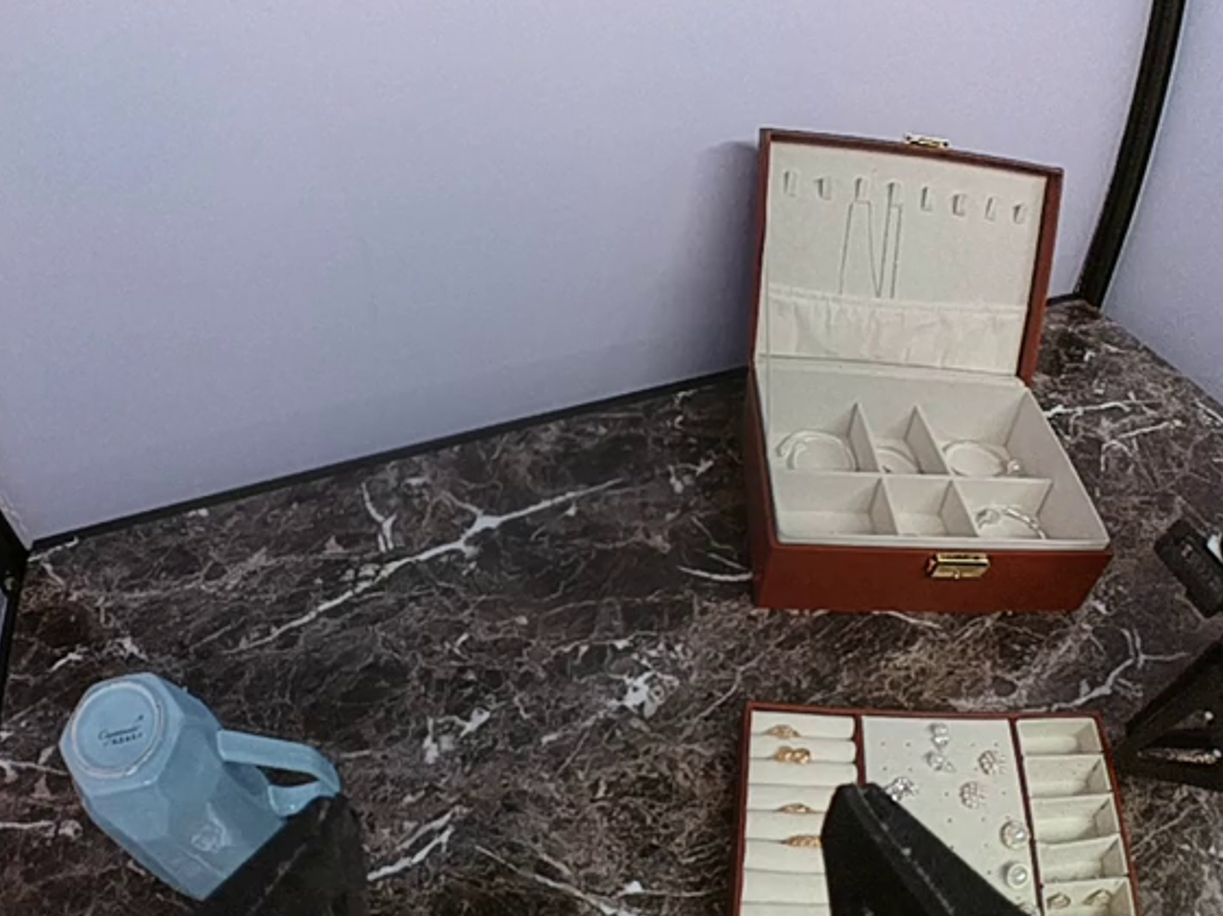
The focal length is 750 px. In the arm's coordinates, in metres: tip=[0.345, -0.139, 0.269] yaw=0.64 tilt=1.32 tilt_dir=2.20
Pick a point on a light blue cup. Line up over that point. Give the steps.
Light blue cup: at (170, 782)
Going straight down, the gripper lands: below the image
Gap right in the image ≈ -0.167 m
Gap up in the image ≈ 0.069 m
Image right, in the arm's axes = (cos(yaw), sin(yaw)) = (cos(0.64), sin(0.64)) = (0.802, 0.597)
Image up, in the arm's axes = (-sin(yaw), cos(yaw)) = (-0.597, 0.802)
Move = gap right · image right + gap up · image up = -0.167 · (0.802, 0.597) + 0.069 · (-0.597, 0.802) = (-0.175, -0.044) m
New position = tip + move = (0.345, -0.139) + (-0.175, -0.044) = (0.170, -0.183) m
Distance to move = √((-0.175)² + (-0.044)²) = 0.180 m
Lined up to begin with (within 0.02 m)? 0.180 ≥ 0.02, so no
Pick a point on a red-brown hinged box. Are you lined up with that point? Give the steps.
Red-brown hinged box: at (915, 484)
Going straight down, the gripper lands: below the image
Gap right in the image ≈ 0.221 m
Gap up in the image ≈ 0.309 m
Image right, in the arm's axes = (cos(yaw), sin(yaw)) = (cos(0.64), sin(0.64)) = (0.802, 0.597)
Image up, in the arm's axes = (-sin(yaw), cos(yaw)) = (-0.597, 0.802)
Move = gap right · image right + gap up · image up = 0.221 · (0.802, 0.597) + 0.309 · (-0.597, 0.802) = (-0.007, 0.380) m
New position = tip + move = (0.345, -0.139) + (-0.007, 0.380) = (0.338, 0.241) m
Distance to move = √((-0.007)² + 0.380²) = 0.380 m
Lined up (within 0.02 m)? 0.380 ≥ 0.02, so no
